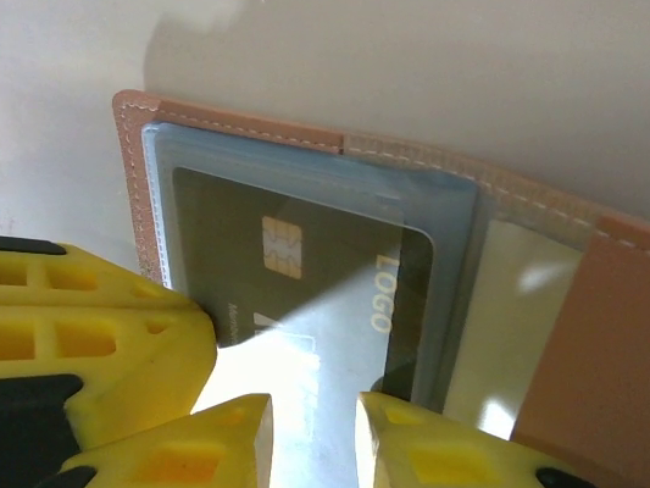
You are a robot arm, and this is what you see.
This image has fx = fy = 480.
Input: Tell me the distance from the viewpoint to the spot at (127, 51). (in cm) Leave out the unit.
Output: 10.5
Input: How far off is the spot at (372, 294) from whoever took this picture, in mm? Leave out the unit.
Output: 81
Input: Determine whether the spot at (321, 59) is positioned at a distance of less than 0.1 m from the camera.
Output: Yes.
